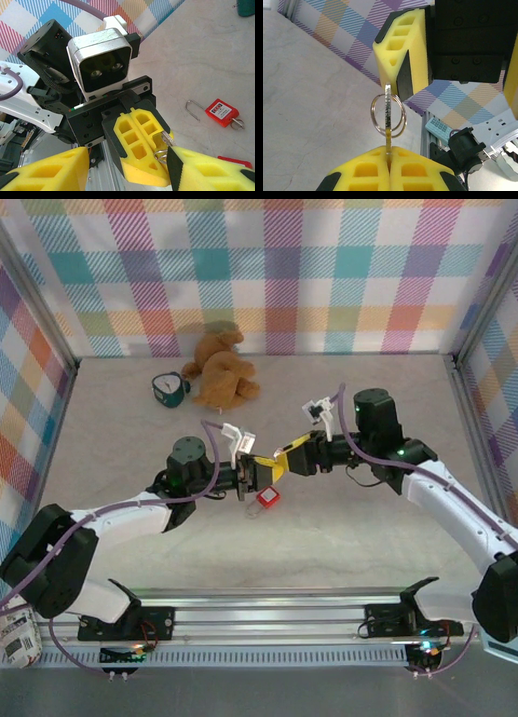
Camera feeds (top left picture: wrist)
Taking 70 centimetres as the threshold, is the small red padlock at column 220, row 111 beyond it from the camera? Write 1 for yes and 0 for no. 0
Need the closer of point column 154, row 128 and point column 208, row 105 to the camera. Point column 154, row 128.
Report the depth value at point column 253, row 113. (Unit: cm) 28.5 centimetres.
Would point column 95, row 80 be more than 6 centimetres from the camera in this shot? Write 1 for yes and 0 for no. 1
